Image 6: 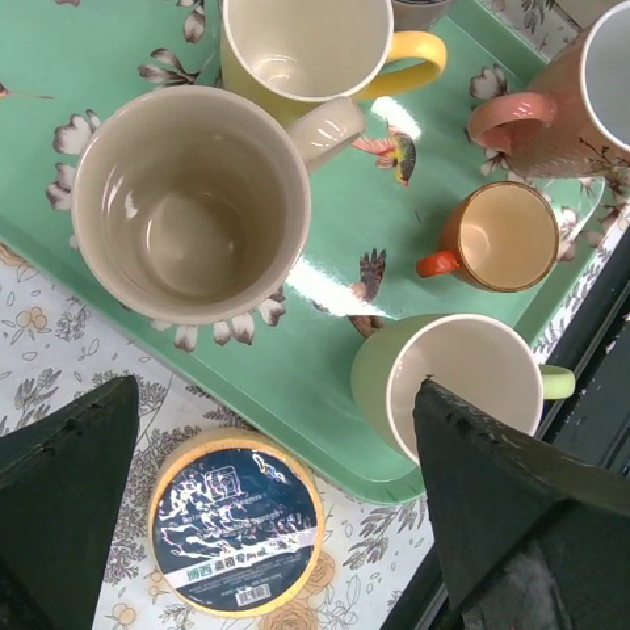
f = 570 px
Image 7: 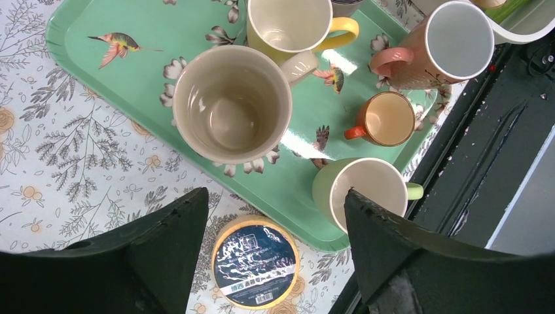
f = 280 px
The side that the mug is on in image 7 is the right.
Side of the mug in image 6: left.
